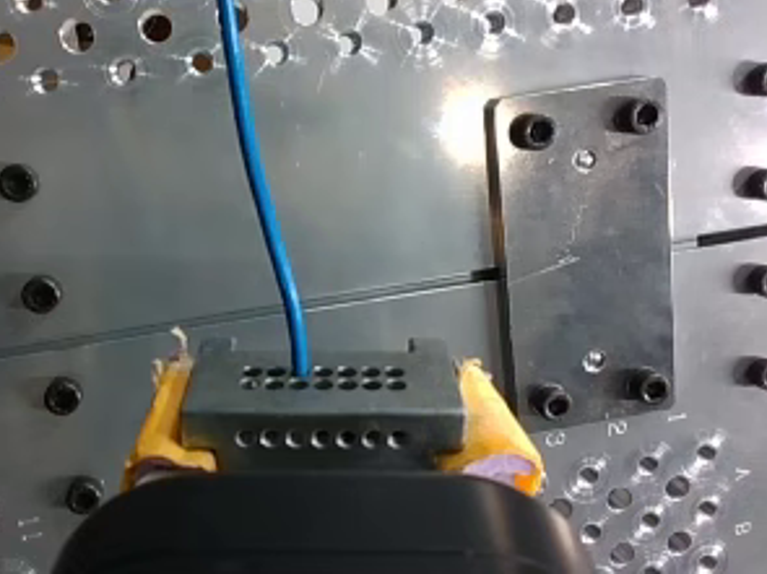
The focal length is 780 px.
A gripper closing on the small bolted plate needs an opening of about 5.1cm.
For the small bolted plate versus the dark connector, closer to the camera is the dark connector.
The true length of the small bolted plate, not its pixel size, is 9.9cm.
